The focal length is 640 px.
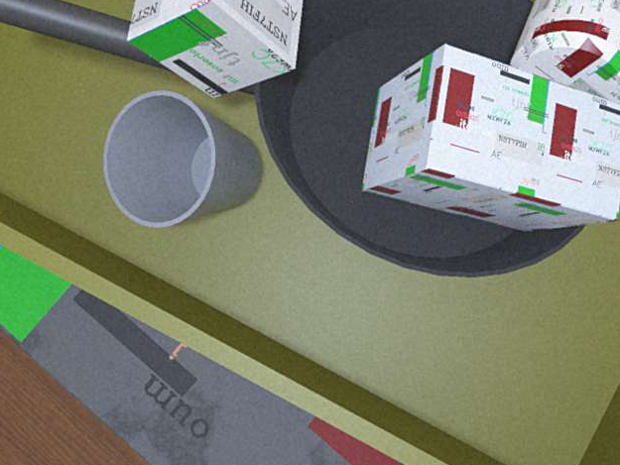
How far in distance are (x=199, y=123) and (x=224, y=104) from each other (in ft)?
0.150

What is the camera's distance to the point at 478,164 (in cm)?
31.9

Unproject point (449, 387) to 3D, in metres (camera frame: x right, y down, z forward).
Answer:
(0.104, 0.115, 0.471)

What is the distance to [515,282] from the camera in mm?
475

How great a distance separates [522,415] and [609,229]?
154 millimetres

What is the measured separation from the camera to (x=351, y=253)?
483mm

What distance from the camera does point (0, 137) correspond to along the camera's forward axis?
0.506 metres

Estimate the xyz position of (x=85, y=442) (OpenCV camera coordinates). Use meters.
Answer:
(-0.397, 0.372, 1.145)

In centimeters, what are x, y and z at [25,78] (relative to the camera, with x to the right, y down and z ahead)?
(-22.2, -12.0, 50.9)

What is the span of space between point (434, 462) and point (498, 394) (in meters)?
0.134

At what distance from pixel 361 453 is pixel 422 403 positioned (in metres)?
0.059

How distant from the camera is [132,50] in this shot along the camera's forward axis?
37.9cm

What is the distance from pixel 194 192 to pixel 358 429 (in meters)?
0.221

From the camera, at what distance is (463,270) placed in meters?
0.374

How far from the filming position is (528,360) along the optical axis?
47.0 cm

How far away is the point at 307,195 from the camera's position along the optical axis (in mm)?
381

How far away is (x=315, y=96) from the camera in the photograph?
446 mm

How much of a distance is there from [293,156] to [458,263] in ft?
0.415
